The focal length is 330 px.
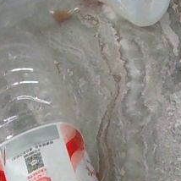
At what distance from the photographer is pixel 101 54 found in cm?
34.7

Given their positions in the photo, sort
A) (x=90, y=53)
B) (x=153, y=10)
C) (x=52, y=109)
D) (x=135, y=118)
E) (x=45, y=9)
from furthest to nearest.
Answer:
1. (x=45, y=9)
2. (x=90, y=53)
3. (x=153, y=10)
4. (x=135, y=118)
5. (x=52, y=109)

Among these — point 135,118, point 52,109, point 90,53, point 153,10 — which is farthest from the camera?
point 90,53

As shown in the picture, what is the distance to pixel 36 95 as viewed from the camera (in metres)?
0.255

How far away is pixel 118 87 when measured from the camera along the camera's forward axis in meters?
0.319

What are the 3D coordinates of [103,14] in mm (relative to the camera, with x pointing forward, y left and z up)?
(381, -16, 83)

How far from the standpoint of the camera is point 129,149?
10.94 inches

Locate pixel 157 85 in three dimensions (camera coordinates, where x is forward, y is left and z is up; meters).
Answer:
(0.311, -0.063, 0.005)

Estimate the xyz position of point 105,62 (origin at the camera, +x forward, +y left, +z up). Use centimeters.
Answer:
(34.1, -1.6, 2.8)

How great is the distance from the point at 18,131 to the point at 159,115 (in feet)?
0.400

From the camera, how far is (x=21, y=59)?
28.5 cm

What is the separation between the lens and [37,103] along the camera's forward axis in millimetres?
249

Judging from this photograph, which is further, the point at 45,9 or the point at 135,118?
the point at 45,9

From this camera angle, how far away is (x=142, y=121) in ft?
0.956

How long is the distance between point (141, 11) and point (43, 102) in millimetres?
135

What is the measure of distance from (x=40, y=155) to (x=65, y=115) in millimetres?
37

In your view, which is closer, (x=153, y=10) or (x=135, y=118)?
(x=135, y=118)

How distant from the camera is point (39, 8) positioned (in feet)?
1.292

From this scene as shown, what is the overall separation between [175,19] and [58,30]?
12.7cm

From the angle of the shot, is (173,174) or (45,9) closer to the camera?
(173,174)

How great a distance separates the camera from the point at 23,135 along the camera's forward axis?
0.234 m

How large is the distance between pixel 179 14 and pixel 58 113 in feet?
0.649

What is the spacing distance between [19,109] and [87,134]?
0.070 m
